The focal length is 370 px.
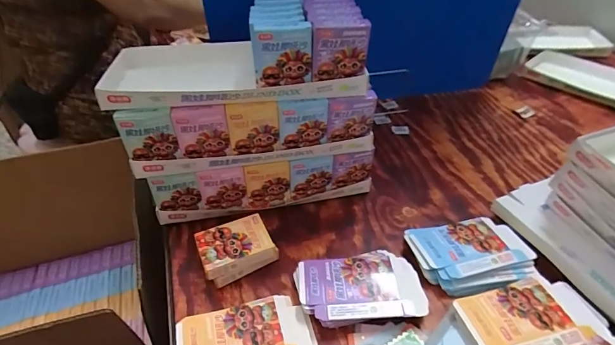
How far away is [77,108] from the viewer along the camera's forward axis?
847 mm

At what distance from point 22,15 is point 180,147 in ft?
1.727

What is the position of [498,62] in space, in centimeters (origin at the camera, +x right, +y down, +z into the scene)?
(44.1, -25.5, 85.3)

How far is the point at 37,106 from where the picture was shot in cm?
89.7

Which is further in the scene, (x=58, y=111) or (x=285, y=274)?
(x=58, y=111)

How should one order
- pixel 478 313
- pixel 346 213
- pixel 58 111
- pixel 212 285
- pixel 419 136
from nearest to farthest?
pixel 478 313 → pixel 212 285 → pixel 346 213 → pixel 419 136 → pixel 58 111

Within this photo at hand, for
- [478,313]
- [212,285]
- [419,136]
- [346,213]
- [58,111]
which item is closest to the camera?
[478,313]

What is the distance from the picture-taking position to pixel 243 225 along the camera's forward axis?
511 millimetres

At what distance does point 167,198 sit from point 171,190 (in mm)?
16

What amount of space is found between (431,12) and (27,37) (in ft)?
2.583

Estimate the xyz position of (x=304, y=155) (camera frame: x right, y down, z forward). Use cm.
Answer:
(-0.5, -2.4, 52.9)

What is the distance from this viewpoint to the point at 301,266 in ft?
1.590

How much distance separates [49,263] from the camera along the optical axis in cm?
79.3

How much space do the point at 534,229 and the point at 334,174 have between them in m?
0.294

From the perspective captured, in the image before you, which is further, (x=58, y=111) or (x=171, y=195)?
(x=58, y=111)

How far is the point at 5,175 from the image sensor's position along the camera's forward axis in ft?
2.142

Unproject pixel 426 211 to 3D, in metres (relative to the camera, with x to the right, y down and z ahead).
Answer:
(0.190, 0.063, 0.589)

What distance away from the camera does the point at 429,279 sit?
0.481 m

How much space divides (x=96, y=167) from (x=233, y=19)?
0.366m

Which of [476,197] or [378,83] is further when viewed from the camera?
[378,83]

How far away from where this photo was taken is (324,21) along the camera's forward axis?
0.426 meters

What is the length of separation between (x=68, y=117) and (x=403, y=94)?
780 millimetres

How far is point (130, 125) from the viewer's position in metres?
0.448
